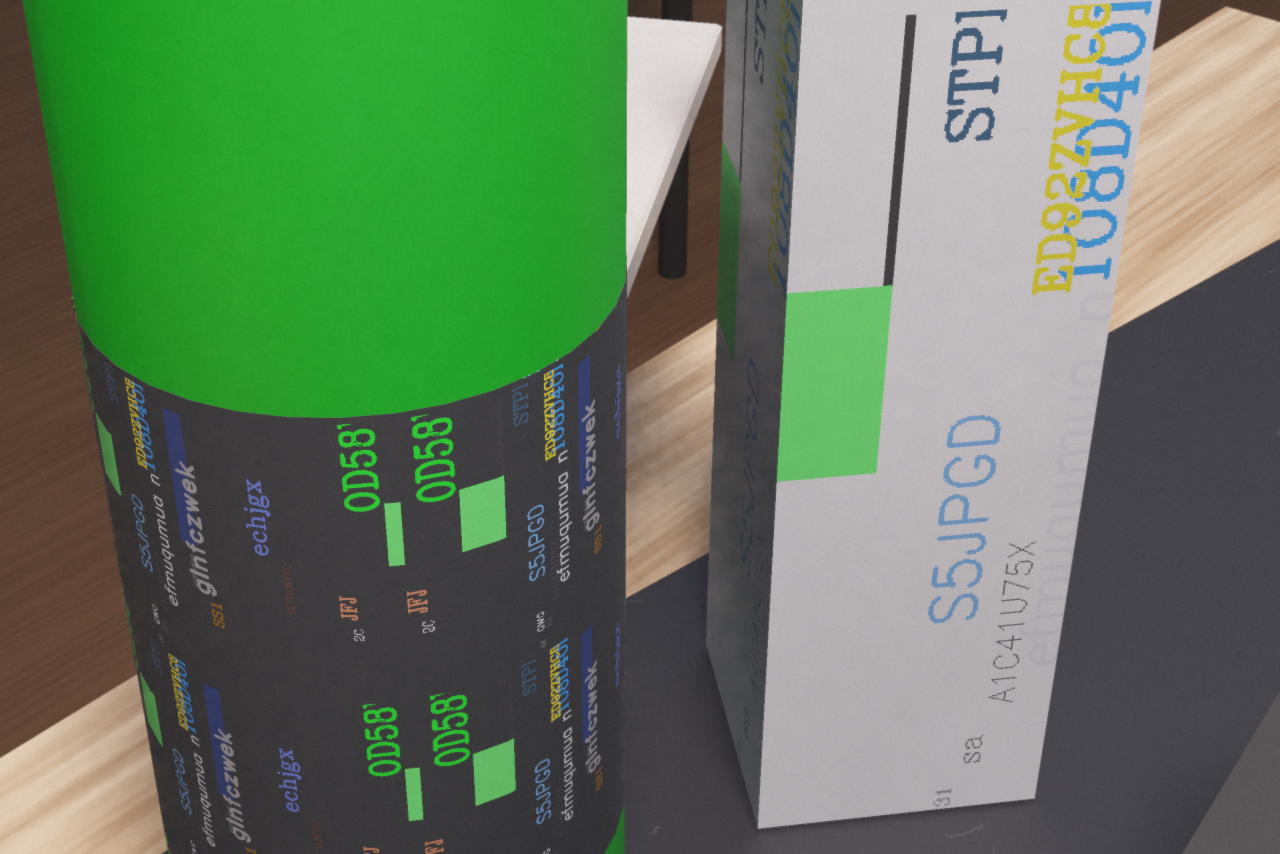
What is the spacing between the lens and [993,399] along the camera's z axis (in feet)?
1.27

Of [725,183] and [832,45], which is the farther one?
[725,183]

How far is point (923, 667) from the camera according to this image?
0.42m

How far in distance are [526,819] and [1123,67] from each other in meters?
0.16

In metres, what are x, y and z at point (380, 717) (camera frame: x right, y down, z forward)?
(-0.041, 0.046, 0.329)

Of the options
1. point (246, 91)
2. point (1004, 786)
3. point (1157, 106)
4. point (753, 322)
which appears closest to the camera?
point (246, 91)

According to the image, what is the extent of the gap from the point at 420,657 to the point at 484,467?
0.04m

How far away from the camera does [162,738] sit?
1.167ft

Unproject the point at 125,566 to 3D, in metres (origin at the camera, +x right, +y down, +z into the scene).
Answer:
(-0.085, 0.023, 0.340)

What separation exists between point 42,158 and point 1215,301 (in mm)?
1802

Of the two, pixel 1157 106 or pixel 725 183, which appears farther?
pixel 1157 106

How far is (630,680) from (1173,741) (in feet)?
0.41

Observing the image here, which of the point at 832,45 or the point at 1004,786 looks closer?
the point at 832,45

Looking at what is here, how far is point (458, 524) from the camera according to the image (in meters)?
0.31

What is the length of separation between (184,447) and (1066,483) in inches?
7.05

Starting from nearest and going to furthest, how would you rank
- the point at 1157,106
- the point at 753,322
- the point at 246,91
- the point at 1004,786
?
the point at 246,91 → the point at 753,322 → the point at 1004,786 → the point at 1157,106

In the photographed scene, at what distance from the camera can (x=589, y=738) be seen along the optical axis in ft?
1.18

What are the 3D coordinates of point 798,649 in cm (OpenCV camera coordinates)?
(3.2, 4.5, 41.6)

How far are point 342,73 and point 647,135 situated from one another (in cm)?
17.2

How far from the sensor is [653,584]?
51.3cm

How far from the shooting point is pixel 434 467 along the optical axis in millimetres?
305

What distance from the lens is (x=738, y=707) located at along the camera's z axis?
1.493 ft

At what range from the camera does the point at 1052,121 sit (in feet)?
1.17
